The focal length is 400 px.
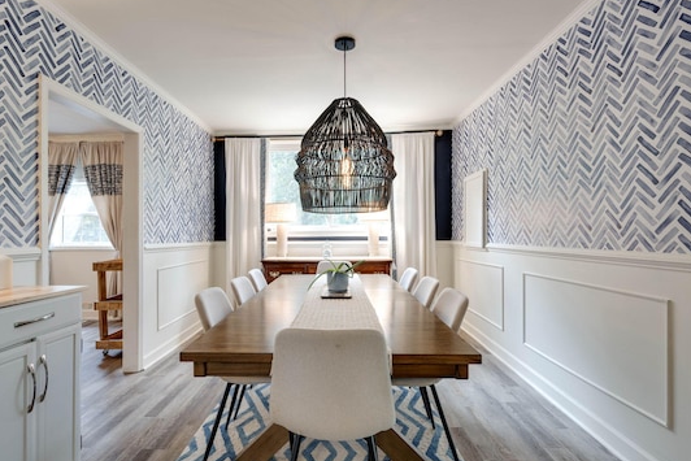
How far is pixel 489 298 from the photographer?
154 inches

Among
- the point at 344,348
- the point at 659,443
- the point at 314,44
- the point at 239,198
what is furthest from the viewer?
the point at 239,198

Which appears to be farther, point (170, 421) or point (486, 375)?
point (486, 375)

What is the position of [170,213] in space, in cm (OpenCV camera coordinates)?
(-171, -16, 385)

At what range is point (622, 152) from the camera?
2.11m

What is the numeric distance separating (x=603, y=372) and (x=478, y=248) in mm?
1962

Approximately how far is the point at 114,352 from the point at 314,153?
2992mm

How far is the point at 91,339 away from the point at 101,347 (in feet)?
2.88

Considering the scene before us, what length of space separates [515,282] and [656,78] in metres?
1.82

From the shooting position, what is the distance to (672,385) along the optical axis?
1815mm

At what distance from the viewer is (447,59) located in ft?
10.2

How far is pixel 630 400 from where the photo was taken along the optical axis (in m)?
2.04

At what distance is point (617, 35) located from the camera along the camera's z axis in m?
2.13

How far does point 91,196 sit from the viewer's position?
16.3 ft

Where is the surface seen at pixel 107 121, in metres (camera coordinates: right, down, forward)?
(-1.73, -0.79, 2.84)

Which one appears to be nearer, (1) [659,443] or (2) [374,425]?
(2) [374,425]

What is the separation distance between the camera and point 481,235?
4035mm

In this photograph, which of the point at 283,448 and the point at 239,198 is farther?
the point at 239,198

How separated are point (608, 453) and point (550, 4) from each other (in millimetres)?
2450

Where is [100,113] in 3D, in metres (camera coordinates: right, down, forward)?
(-1.69, -0.80, 2.69)

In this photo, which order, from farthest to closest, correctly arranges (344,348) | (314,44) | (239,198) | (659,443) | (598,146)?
(239,198) > (314,44) > (598,146) > (659,443) > (344,348)

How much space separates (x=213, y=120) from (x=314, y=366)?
4016 mm

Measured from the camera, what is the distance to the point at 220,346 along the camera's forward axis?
4.81 feet
